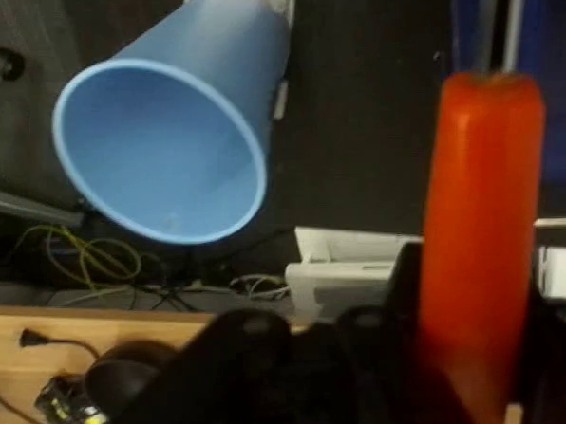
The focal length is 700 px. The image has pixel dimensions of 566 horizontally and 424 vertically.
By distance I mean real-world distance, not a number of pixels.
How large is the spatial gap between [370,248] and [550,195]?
0.87 metres

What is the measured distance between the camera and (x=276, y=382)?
0.12m

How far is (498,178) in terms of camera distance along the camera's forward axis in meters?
0.12

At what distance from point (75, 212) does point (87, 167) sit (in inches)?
50.78

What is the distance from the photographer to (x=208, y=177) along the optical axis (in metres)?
0.34

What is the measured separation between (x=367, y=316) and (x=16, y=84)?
139.5 cm

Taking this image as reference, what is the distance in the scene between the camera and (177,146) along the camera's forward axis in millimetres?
346

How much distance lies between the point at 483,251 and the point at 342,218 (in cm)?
33.3

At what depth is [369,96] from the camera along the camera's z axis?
1.324 ft

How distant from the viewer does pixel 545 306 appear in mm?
138

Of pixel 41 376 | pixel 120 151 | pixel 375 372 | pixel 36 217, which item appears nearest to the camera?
pixel 375 372

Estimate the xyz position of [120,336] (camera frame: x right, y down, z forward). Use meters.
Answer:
(-0.217, 0.168, 0.944)

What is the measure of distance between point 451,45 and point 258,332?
0.29 metres

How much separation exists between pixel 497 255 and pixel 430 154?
0.30 metres

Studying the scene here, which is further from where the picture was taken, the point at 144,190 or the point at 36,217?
the point at 36,217

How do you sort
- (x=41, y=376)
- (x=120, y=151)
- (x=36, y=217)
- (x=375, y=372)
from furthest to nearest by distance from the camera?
(x=36, y=217)
(x=41, y=376)
(x=120, y=151)
(x=375, y=372)

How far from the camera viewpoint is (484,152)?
4.70 inches

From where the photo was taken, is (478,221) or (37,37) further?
(37,37)

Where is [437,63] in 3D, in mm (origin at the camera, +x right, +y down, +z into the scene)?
(84, -81, 381)

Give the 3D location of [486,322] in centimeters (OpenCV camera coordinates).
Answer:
(3.8, 2.1, 12.7)

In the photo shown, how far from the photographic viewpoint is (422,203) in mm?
435

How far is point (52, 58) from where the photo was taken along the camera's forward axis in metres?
1.35

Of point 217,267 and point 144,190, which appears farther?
point 217,267
